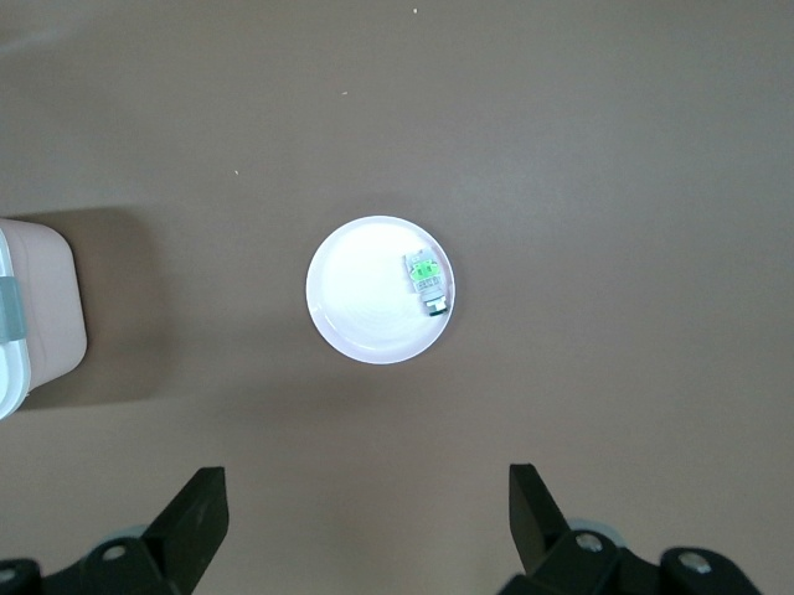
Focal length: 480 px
### Which would be more likely to stick out past the edges of a small coaster if placed on it, the pink plate at x=361, y=304 or the green switch?
The pink plate.

### Is the statement that the pink plate at x=361, y=304 outsizes the green switch in real life untrue?
No.

### Within the frame, could more equal-width items be lined up side by side to the left of the box at x=36, y=311 than to its right?
No.

